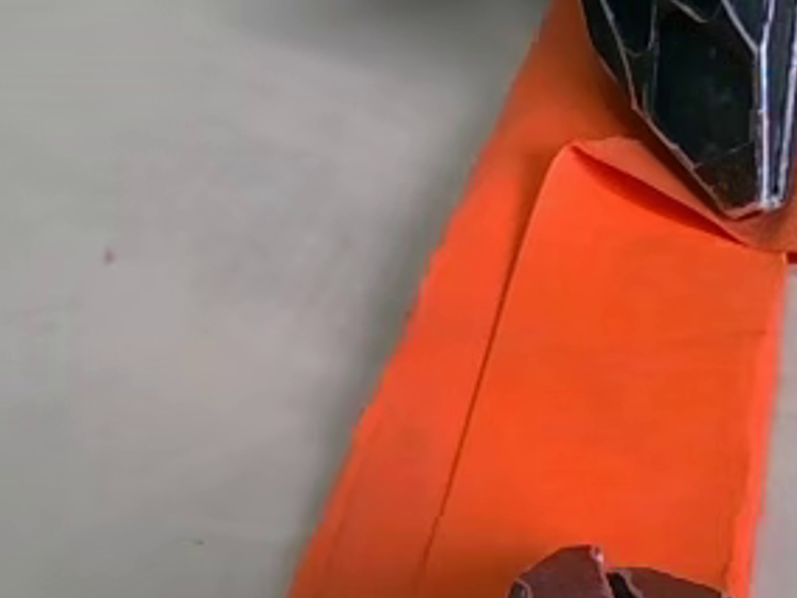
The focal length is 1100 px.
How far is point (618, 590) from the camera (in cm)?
9.2
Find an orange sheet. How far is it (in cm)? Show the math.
Location: (576, 386)
Edges: (402, 345), (758, 505)
Span in pixels = sqrt((758 - 402)**2 + (505 - 345)**2) = 390 px
Real span ~ 4.2 cm
Distance from the camera = focal length * real span / span in pixels = 1100 * 4.2 / 390 = 11.8 cm
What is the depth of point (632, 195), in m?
0.14
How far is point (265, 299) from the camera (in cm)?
11.9
